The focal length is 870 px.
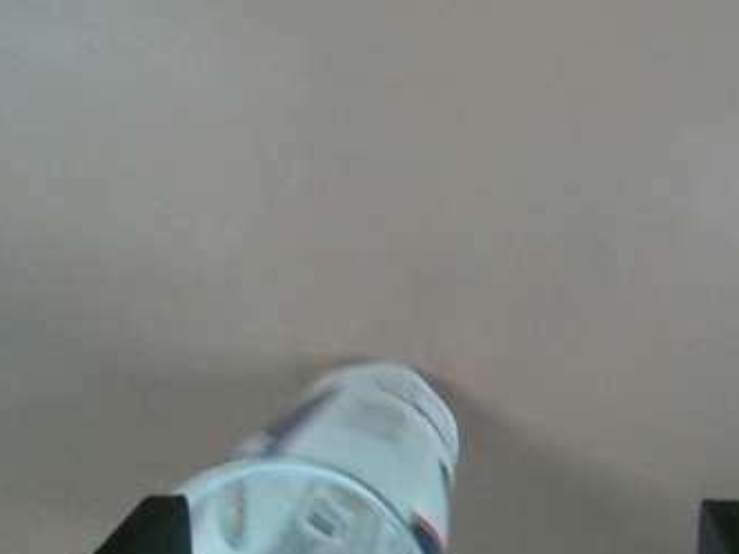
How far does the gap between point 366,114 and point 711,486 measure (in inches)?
9.53

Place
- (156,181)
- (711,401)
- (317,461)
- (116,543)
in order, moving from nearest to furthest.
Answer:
(116,543) < (317,461) < (711,401) < (156,181)

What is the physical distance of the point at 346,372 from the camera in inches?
16.09

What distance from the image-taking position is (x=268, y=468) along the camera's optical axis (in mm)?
254

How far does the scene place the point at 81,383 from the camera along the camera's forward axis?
1.432ft

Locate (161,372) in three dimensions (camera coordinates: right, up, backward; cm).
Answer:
(-9.7, -4.5, -43.1)

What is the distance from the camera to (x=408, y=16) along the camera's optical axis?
16.13 inches

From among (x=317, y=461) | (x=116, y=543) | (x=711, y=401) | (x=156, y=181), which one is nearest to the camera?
(x=116, y=543)

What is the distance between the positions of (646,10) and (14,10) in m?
0.305

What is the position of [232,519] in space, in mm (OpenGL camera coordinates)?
(-39, -71, -267)

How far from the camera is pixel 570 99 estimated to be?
40.1 centimetres

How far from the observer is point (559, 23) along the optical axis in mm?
400

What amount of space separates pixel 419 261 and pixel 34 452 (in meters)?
0.204

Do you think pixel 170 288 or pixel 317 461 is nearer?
pixel 317 461

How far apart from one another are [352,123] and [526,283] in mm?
113

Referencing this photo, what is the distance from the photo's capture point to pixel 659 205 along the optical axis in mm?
397

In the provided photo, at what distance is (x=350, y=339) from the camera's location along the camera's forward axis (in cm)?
41.8

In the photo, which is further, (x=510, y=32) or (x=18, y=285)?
(x=18, y=285)

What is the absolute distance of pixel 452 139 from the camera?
1.342 feet

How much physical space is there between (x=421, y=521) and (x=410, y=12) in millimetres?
249

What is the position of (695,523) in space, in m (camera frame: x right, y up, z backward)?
(0.155, -0.118, -0.399)

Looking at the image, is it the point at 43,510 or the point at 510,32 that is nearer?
the point at 510,32

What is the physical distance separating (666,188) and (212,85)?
22.3cm
